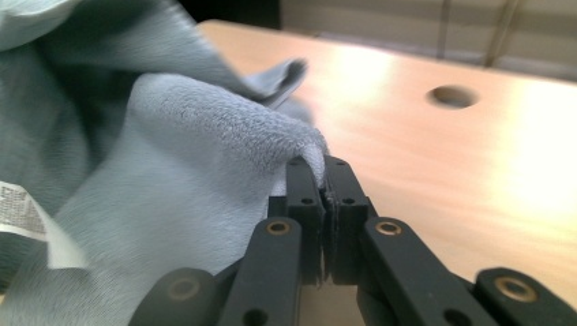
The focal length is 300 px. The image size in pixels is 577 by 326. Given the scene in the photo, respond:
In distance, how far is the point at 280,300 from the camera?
0.159 ft

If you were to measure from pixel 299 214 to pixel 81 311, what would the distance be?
0.529 feet

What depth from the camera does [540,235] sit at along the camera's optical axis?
20.7 cm

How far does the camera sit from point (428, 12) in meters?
1.268

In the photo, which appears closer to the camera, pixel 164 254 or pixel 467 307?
pixel 467 307

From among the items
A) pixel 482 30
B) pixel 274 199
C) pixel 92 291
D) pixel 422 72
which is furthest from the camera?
pixel 482 30

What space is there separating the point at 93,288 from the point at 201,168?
3.59 inches

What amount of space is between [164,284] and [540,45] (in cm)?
155.3

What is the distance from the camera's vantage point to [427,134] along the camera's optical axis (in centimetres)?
29.9

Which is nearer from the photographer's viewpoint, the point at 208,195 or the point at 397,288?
the point at 397,288

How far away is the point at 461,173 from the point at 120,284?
10.59 inches

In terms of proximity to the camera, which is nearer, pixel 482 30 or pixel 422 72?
pixel 422 72

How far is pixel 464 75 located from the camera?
14.72 inches

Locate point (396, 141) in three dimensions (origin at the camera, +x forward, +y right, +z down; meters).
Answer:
(0.298, 0.109, -0.022)

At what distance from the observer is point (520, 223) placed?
0.707 feet

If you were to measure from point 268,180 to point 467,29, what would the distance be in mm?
1436

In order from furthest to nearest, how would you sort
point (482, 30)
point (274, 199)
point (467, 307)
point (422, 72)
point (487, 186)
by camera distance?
point (482, 30)
point (422, 72)
point (487, 186)
point (274, 199)
point (467, 307)

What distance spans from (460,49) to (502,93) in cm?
117.0

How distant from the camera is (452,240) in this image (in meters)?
0.212

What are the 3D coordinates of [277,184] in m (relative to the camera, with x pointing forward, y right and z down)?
(0.155, -0.006, 0.011)

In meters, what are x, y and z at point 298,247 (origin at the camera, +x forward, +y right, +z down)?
(0.063, 0.002, 0.018)

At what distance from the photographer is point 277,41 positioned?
53.2 centimetres

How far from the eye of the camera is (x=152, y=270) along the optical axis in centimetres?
17.2
